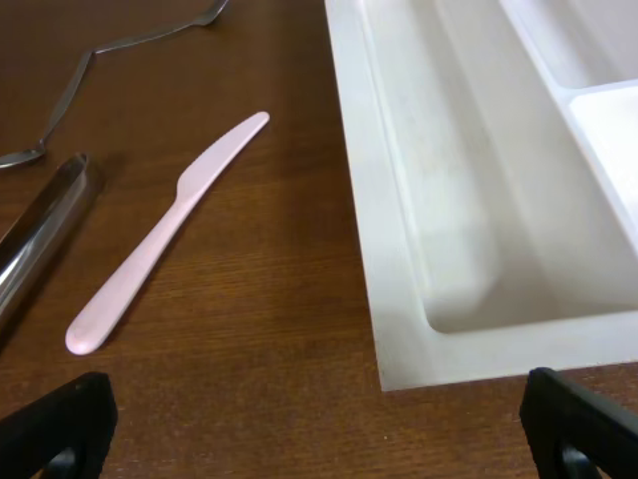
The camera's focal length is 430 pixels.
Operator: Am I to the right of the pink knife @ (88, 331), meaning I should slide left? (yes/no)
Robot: yes
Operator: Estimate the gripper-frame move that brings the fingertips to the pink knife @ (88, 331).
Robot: left by 4.6 in; down by 2.5 in; forward by 4.0 in
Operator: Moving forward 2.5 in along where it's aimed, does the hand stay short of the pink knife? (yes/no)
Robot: yes
